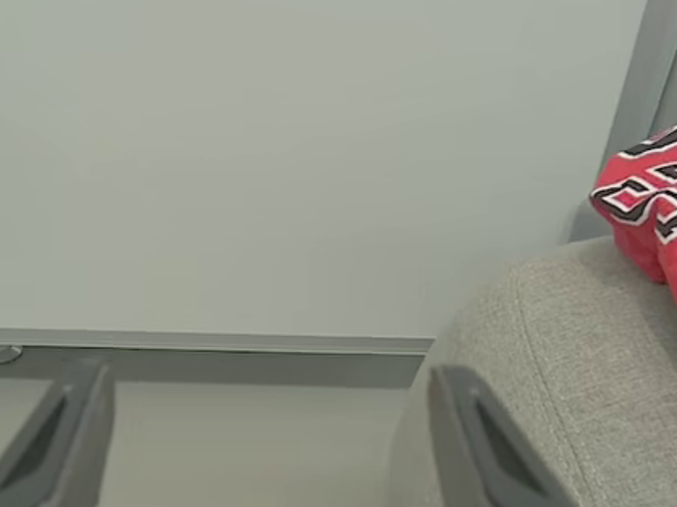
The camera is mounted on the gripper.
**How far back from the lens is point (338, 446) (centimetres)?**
73.5cm

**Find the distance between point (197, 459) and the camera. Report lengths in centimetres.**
70.8cm

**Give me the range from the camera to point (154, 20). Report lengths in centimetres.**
59.7cm

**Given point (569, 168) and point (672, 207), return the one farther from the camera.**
Point (569, 168)

